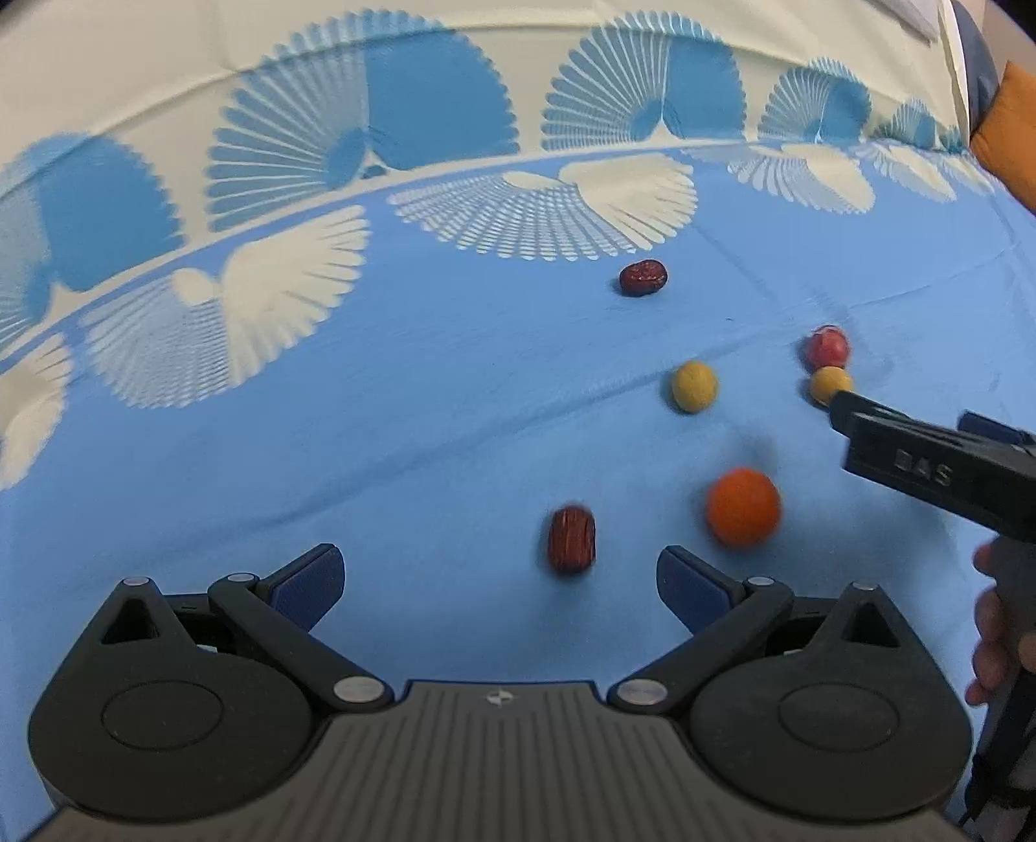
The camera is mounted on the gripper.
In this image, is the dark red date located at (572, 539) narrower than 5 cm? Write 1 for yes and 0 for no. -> 1
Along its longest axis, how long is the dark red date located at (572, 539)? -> 2.9 cm
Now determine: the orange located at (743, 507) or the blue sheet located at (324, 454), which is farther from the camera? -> the blue sheet
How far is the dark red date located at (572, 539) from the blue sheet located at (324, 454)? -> 13.8 cm
